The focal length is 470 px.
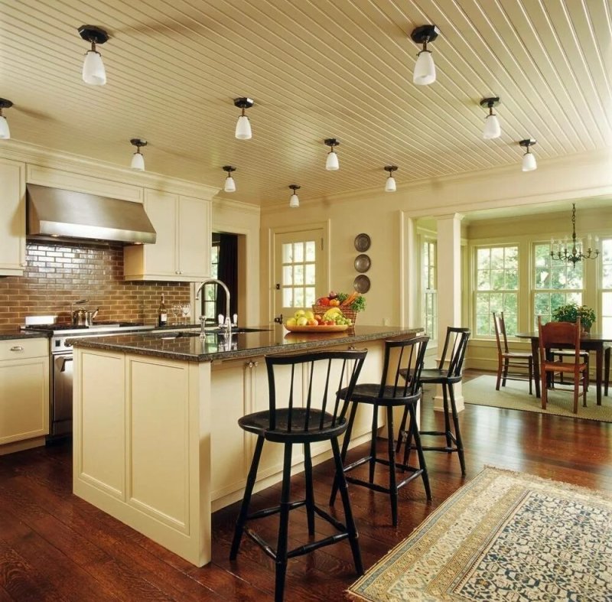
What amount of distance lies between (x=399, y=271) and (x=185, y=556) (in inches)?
155

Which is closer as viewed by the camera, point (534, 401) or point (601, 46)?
point (601, 46)

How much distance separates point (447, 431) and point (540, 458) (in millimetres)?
758

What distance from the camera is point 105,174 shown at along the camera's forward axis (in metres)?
4.56

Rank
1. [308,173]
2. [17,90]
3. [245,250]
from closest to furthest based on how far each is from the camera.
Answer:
[17,90]
[308,173]
[245,250]

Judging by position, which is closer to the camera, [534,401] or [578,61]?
[578,61]

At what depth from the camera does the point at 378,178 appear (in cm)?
513

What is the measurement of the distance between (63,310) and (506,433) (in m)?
4.18

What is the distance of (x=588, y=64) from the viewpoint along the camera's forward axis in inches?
106

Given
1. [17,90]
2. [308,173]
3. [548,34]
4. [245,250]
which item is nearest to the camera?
[548,34]

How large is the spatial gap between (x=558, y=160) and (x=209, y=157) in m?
3.23

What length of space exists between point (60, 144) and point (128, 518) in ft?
10.1

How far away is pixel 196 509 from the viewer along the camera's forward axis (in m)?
2.07

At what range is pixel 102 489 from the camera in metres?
2.60

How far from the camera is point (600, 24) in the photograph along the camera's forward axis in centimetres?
229

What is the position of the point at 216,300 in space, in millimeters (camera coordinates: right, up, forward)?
(-1340, 11, 7055)

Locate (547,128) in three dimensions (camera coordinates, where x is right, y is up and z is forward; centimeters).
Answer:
(186, 133, 364)

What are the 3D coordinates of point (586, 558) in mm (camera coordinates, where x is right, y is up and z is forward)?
(1237, -1134, 2088)

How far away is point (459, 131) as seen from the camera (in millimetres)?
3713

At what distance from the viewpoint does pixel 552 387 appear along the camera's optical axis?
5969 mm

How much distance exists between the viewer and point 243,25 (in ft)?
7.37

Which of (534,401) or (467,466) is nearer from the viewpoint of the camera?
(467,466)

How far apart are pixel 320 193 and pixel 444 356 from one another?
2958 millimetres
